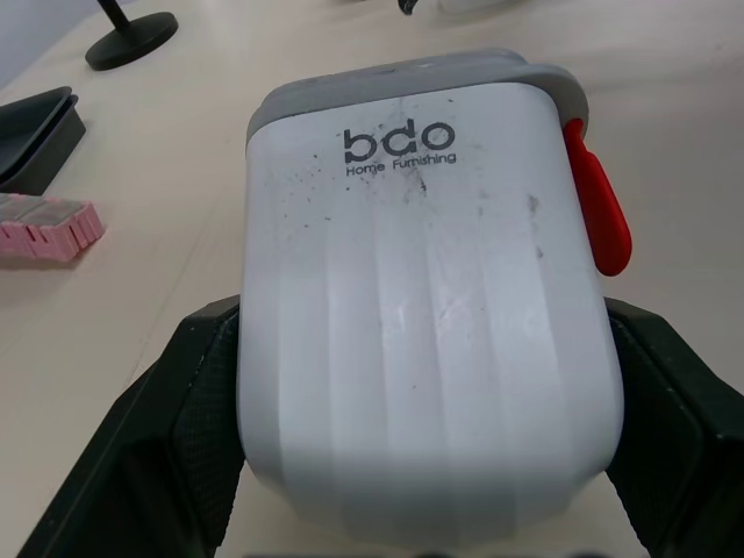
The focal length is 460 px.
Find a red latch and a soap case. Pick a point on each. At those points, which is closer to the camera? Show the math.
Red latch: pixel (595, 209), depth ≈ 9.4 cm
Soap case: pixel (424, 327), depth ≈ 6.7 cm
Depths: 6.7 < 9.4
Closer to the camera: soap case
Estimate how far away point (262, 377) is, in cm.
6.9
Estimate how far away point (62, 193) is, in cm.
30.3
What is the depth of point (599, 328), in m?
0.068
